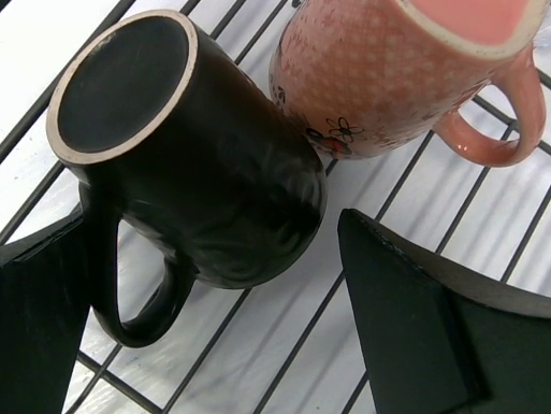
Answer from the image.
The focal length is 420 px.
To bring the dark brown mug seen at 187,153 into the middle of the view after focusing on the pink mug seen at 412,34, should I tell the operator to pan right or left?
left
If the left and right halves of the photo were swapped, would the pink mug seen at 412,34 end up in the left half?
yes
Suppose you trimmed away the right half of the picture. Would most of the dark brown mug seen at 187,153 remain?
yes
